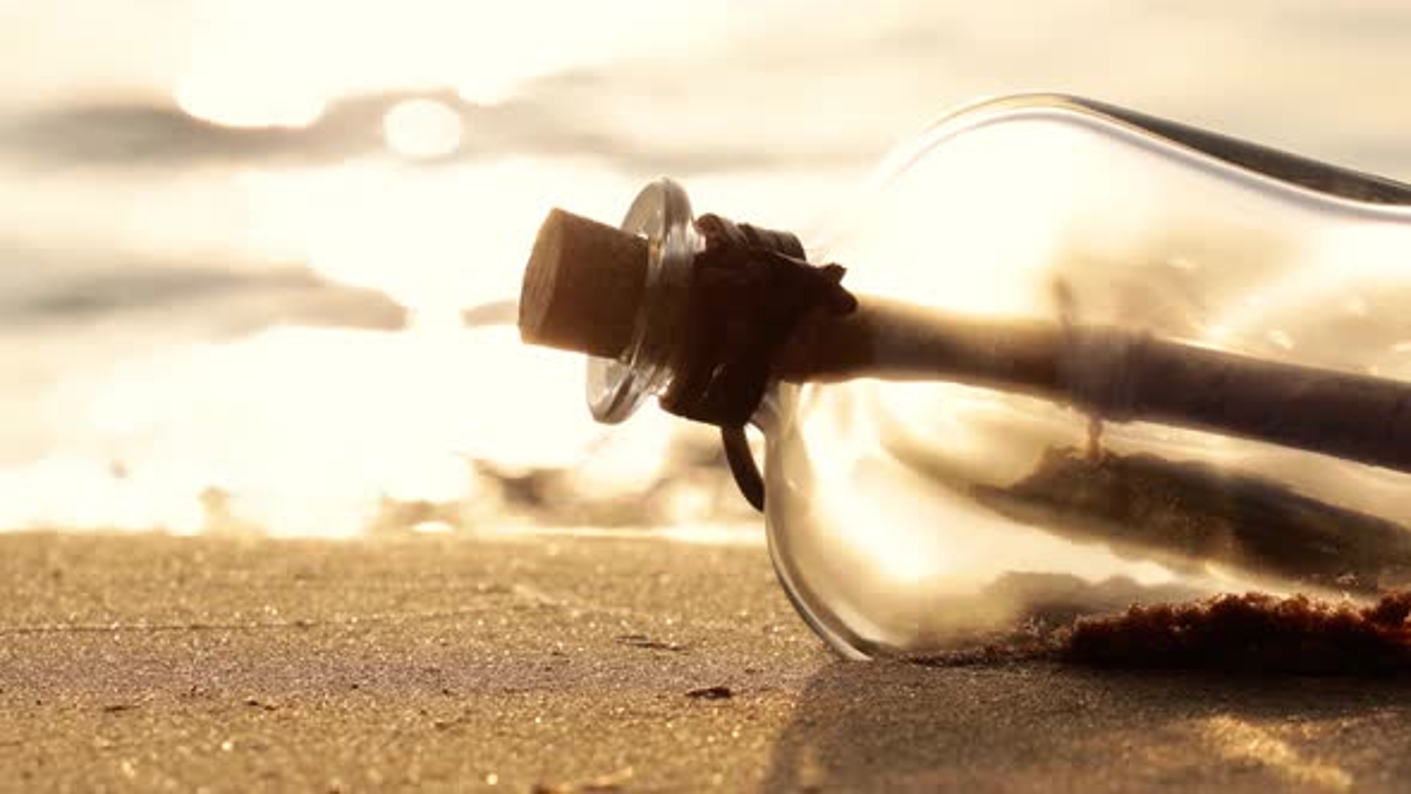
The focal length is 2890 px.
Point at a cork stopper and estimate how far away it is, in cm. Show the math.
Pixel: (582, 285)
Opposite edges: (572, 350), (591, 221)
Size in pixels = √((591 − 572)² + (350 − 221)²) = 130 px
Physical size ≈ 2.0 cm
Distance = focal length × physical size ÷ size in pixels = 2890 × 2.0 ÷ 130 = 44.5 cm
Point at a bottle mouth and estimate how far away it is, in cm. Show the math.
Pixel: (654, 304)
Opposite edges: (620, 422), (680, 185)
Size in pixels = √((680 − 620)² + (422 − 185)²) = 244 px
Physical size ≈ 3.7 cm
Distance = focal length × physical size ÷ size in pixels = 2890 × 3.7 ÷ 244 = 43.8 cm
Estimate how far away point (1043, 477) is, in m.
0.427
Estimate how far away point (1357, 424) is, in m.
0.435
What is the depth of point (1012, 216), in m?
0.441
